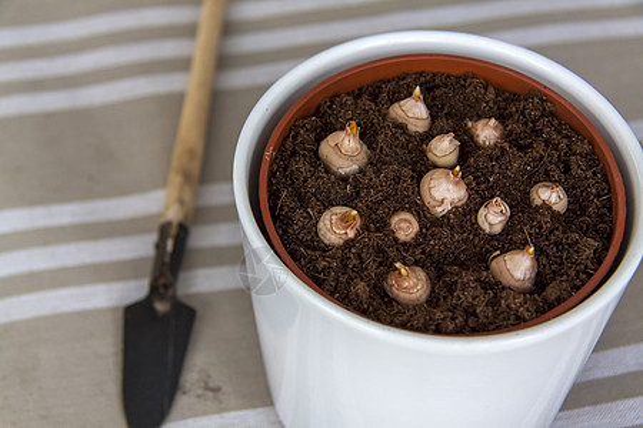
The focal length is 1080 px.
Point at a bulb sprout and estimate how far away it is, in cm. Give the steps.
Pixel: (443, 190)
Opposite edges: (425, 203), (460, 179)
Size in pixels = √((460 − 425)² + (203 − 179)²) = 42 px
Actual size ≈ 2.1 cm
Depth = focal length × actual size ÷ size in pixels = 1080 × 2.1 ÷ 42 = 54.0 cm
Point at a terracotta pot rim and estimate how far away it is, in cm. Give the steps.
Pixel: (459, 67)
Opposite edges: (282, 119), (625, 204)
Size in pixels = √((625 − 282)² + (204 − 119)²) = 353 px
Actual size ≈ 18.2 cm
Depth = focal length × actual size ÷ size in pixels = 1080 × 18.2 ÷ 353 = 55.7 cm
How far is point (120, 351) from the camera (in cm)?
68.7
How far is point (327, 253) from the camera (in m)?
0.514
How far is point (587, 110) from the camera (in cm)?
55.3
